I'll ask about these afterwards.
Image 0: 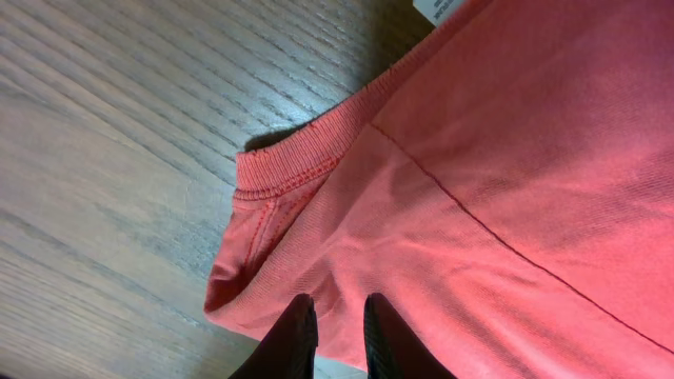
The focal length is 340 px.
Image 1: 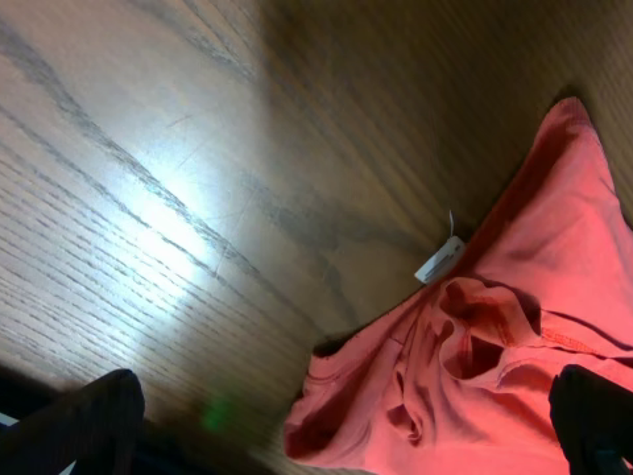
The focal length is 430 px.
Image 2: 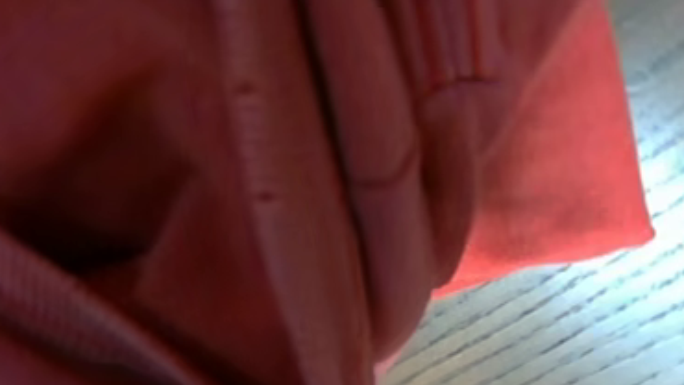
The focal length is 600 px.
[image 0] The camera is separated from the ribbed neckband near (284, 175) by 125 millimeters.
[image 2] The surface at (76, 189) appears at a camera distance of 96 millimeters.
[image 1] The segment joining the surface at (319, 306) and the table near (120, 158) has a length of 124 millimeters.
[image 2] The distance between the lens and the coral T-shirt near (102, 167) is 94 millimeters.
